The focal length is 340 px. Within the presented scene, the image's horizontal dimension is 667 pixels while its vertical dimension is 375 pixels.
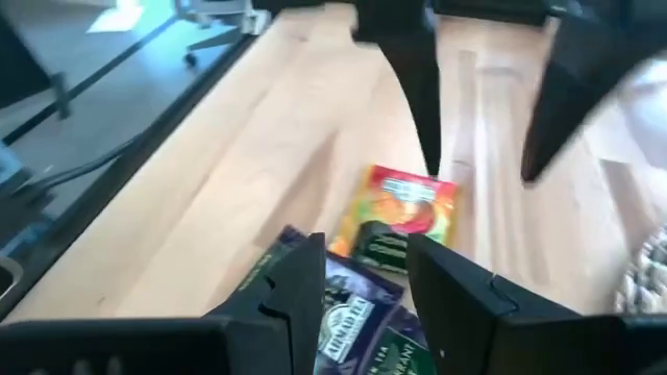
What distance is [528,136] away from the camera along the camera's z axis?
0.510ft

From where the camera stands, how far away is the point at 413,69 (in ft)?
0.422

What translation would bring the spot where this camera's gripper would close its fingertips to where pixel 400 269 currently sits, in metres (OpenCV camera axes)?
(0.022, 0.025, 0.074)

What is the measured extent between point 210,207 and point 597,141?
0.930ft

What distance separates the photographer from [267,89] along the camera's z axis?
29.9 centimetres

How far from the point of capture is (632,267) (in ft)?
0.601

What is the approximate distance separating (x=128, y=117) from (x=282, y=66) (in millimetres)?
1534

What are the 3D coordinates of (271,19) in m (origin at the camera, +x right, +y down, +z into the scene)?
(-0.080, -0.196, 0.390)

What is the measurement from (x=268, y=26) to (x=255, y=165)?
0.725 feet

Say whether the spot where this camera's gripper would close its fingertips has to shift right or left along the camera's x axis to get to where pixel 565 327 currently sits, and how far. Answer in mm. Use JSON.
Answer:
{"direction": "right", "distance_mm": 19}

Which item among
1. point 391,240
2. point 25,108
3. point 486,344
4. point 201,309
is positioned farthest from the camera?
point 25,108

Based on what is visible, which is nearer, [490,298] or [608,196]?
[490,298]

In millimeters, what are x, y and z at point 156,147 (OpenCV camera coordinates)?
(-134, -30, 246)

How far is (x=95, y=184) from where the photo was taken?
21.9cm

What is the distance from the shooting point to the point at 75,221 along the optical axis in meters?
0.200

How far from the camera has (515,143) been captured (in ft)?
0.829

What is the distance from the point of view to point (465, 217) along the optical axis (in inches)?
8.19

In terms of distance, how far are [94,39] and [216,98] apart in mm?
2394

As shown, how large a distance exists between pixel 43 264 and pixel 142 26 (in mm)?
2493

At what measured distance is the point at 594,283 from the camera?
179 mm

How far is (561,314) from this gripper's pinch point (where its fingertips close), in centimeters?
5.7

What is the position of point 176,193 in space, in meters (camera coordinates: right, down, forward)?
(-0.106, 0.003, 0.219)

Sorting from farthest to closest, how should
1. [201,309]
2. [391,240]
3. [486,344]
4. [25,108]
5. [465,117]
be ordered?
[25,108], [465,117], [391,240], [201,309], [486,344]

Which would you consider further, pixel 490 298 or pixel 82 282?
pixel 82 282

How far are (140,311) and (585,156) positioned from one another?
0.299 m

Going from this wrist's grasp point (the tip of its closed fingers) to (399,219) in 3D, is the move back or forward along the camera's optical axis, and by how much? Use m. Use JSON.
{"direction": "forward", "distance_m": 0.096}
